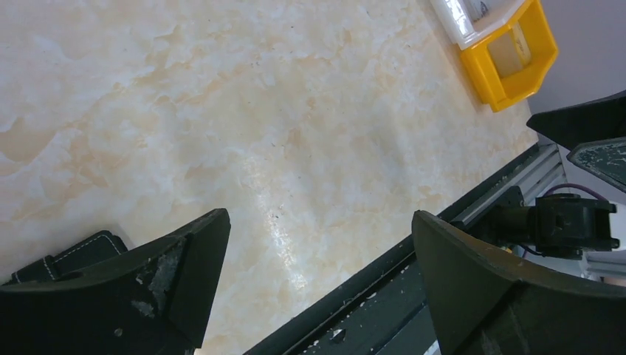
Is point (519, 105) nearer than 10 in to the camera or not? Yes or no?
No
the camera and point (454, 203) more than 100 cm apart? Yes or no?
No
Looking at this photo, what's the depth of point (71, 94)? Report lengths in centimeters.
Around 25.2 cm.
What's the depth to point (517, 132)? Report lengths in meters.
The camera is 0.622 m from point (517, 132).
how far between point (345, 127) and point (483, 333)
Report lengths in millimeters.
Looks like 329 mm.
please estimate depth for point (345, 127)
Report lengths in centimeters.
39.6 cm.
